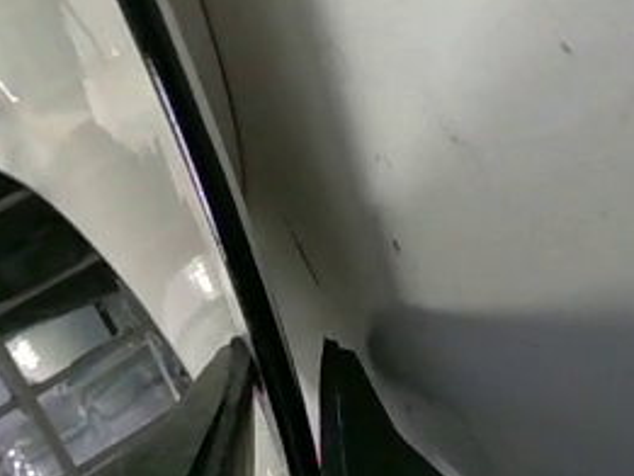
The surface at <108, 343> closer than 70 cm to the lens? Yes.
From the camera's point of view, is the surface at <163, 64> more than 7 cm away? Yes.
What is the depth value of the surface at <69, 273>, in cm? 31.1 cm.
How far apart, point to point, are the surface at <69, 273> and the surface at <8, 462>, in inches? 2.6 in.
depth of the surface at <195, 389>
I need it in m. 0.118 m.
